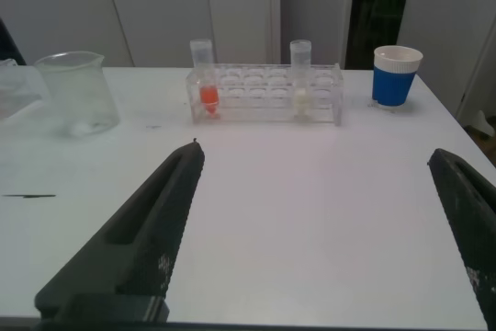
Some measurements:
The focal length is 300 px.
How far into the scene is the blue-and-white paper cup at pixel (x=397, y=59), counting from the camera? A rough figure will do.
about 0.51 m
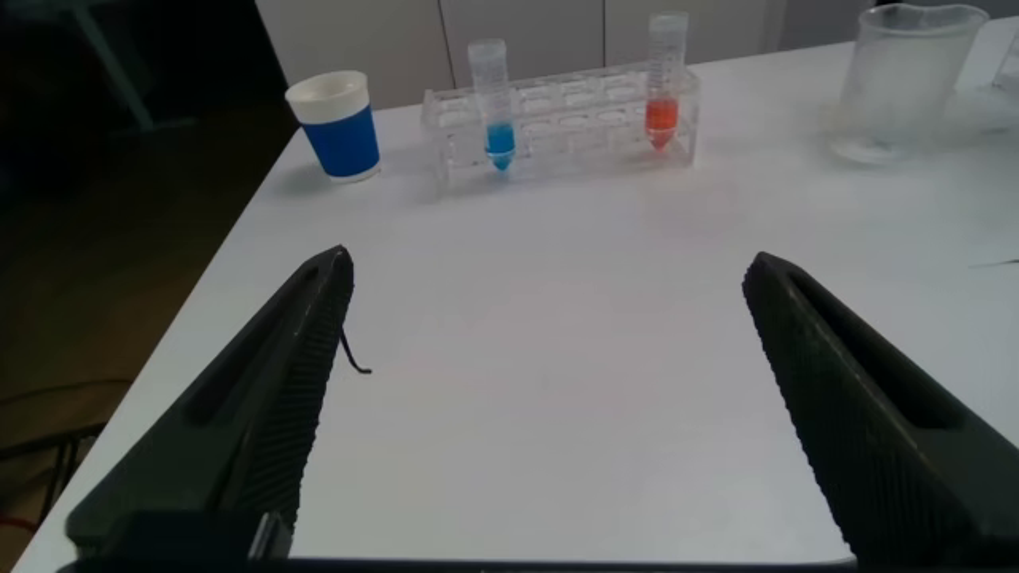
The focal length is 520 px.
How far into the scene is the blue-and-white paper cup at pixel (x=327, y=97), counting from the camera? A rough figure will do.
about 0.46 m
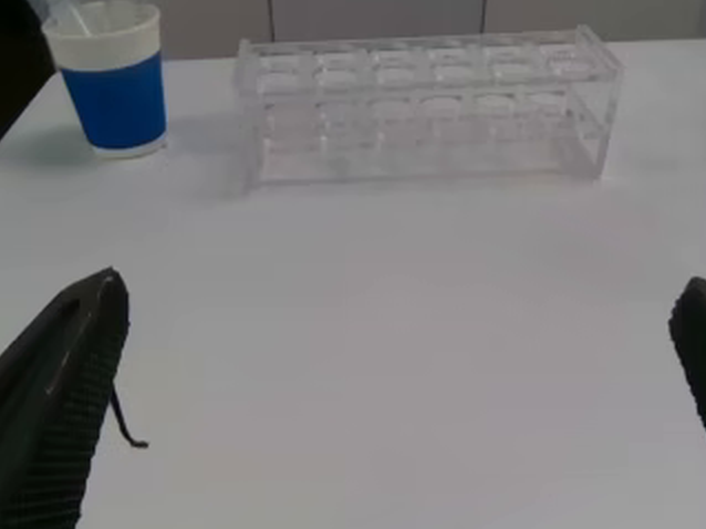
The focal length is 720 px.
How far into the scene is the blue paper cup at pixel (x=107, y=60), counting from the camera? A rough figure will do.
about 0.47 m
